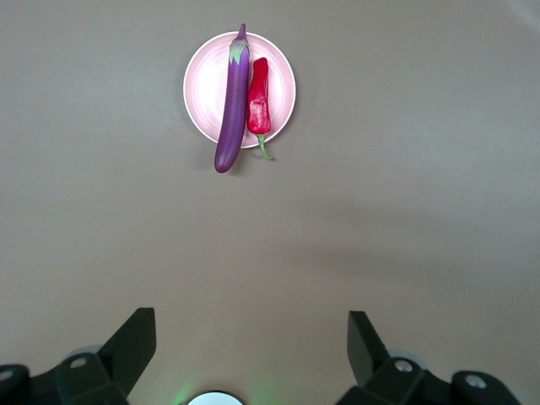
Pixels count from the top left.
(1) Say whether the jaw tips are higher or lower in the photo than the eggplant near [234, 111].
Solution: In the photo, the jaw tips appear lower than the eggplant near [234, 111].
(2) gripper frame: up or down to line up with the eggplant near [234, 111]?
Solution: In the gripper's frame, pointing straight at the eggplant near [234, 111] requires the gripper to move up.
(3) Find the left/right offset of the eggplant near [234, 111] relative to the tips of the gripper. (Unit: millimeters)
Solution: For the eggplant near [234, 111]: 53 millimeters to the left.
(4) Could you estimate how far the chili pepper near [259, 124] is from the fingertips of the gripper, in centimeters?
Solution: Close to 44.6 centimeters.
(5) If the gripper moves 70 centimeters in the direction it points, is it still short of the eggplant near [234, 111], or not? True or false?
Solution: false
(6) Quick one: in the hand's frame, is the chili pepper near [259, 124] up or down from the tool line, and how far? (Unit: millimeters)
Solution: For the arm to point straight at the chili pepper near [259, 124], its up/down shift in the gripper's own frame is 167 millimeters up.
